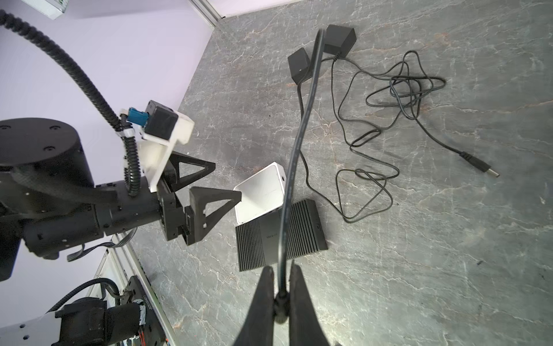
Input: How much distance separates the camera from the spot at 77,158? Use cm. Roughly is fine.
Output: 17cm.
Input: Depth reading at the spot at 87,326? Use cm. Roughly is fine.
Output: 34cm.
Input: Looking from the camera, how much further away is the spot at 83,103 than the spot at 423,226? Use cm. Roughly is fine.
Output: 28cm.
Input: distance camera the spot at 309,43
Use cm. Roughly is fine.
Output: 39cm.
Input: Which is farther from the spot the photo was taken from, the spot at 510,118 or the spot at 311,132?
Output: The spot at 311,132.
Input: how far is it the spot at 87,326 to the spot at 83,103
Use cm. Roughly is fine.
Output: 47cm.
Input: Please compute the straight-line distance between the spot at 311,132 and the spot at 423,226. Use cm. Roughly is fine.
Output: 19cm.
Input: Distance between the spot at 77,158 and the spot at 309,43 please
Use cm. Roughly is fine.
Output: 39cm.
